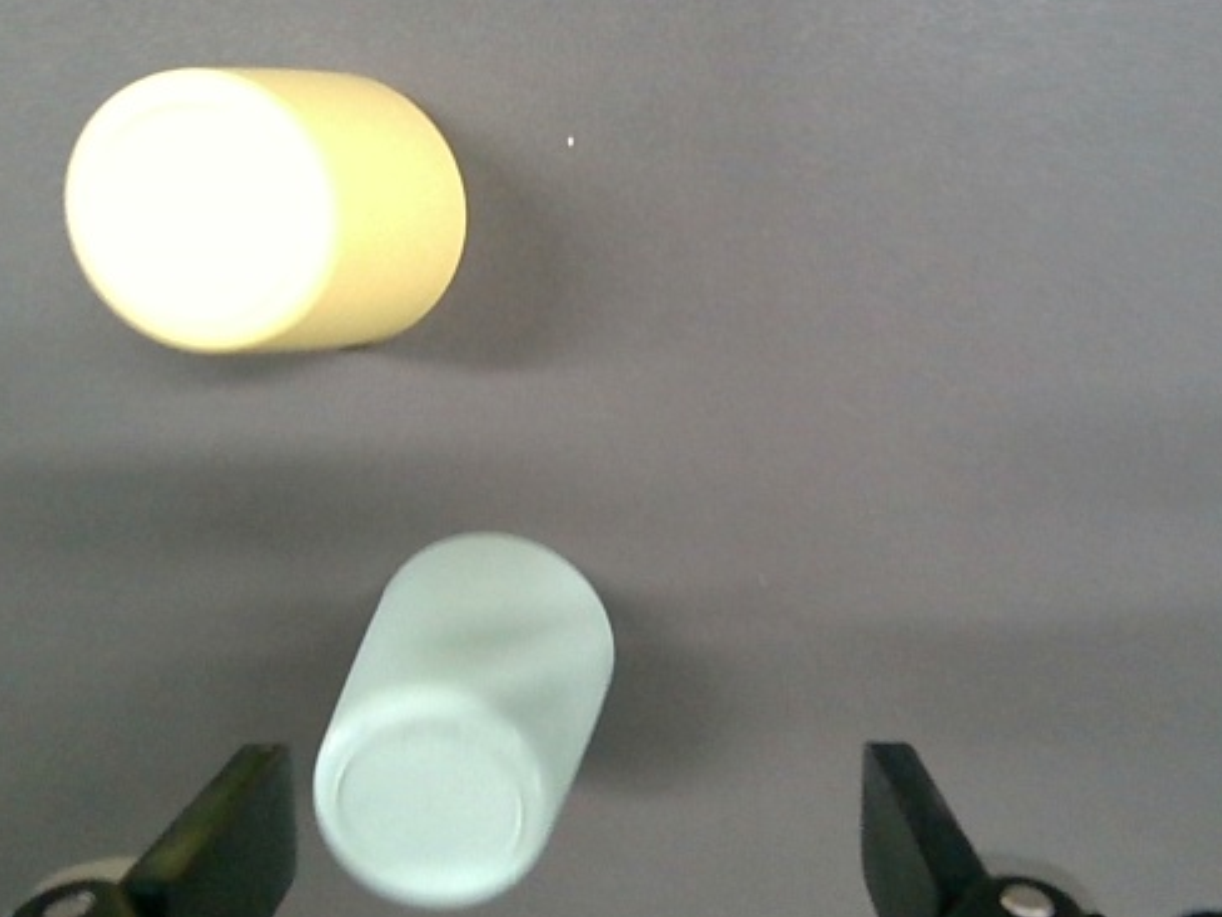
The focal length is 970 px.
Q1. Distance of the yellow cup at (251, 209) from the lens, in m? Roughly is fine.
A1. Approx. 0.19 meters.

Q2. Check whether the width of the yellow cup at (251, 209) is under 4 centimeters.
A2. No.

